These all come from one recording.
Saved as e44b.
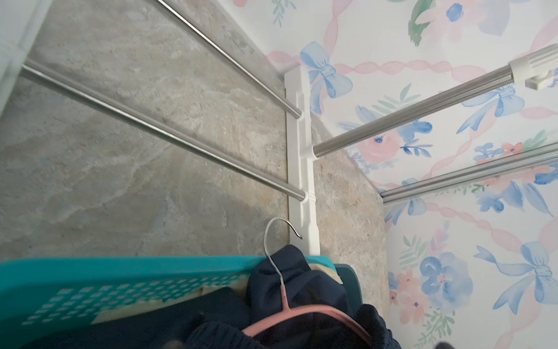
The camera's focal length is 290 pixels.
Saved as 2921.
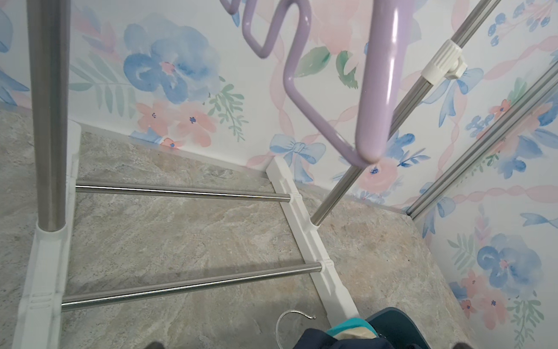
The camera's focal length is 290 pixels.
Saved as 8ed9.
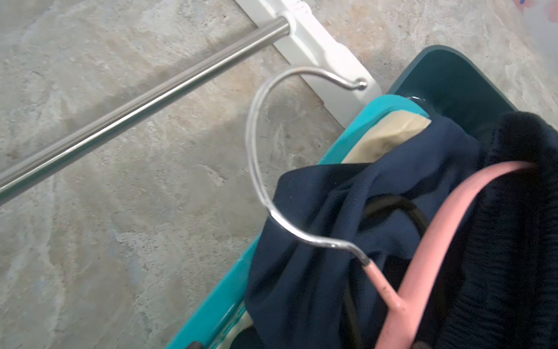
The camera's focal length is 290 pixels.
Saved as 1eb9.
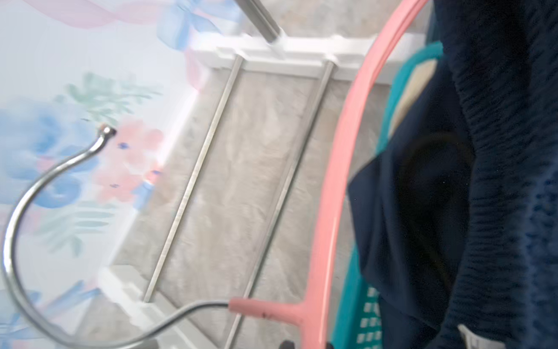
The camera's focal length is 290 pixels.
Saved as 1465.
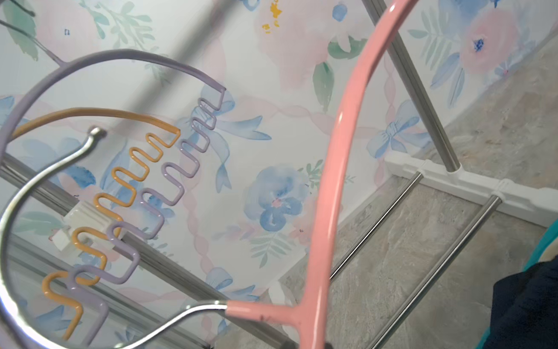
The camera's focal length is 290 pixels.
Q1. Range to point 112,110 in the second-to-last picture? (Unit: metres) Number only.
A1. 0.486

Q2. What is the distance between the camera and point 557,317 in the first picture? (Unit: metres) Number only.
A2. 0.547

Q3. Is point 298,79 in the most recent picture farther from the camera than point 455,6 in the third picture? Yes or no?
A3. yes

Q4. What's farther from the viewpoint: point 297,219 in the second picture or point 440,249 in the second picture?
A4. point 440,249 in the second picture

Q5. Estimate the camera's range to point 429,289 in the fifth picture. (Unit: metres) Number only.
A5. 0.407

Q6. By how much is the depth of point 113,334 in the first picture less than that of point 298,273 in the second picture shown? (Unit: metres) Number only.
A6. 0.283

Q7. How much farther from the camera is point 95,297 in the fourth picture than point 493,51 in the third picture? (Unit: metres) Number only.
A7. 0.129

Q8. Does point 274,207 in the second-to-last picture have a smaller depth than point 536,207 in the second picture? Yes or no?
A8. yes

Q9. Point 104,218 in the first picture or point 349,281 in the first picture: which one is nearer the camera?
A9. point 104,218 in the first picture

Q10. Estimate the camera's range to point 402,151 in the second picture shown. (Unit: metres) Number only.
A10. 0.764

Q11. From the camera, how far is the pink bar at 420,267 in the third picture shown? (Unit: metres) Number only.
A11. 0.097

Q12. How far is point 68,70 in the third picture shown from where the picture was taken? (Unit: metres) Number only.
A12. 0.259

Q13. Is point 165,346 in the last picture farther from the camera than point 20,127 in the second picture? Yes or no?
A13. yes

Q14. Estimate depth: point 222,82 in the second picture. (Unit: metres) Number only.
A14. 0.566

